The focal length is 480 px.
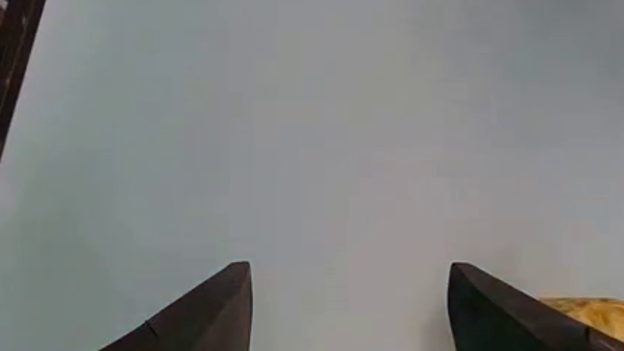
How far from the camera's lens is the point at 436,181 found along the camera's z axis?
290 millimetres

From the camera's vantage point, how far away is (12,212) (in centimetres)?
25.3

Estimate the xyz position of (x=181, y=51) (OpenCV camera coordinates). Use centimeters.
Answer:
(-7.5, -7.1, 27.8)

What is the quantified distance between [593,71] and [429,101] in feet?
0.377

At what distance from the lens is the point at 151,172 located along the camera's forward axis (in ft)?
0.874

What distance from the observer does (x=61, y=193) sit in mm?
258

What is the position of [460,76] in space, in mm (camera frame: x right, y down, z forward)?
(92, -61, 301)

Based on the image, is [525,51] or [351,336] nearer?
[351,336]

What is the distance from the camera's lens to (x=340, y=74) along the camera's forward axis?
0.290 m

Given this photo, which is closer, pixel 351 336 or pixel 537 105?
pixel 351 336

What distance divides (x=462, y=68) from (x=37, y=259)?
10.59 inches

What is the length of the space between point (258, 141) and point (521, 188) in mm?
164

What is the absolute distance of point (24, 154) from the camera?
0.846 ft

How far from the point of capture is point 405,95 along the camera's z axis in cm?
29.4

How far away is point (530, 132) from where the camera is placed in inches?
11.90

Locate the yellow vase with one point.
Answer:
(605,326)

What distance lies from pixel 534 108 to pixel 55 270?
0.978 feet
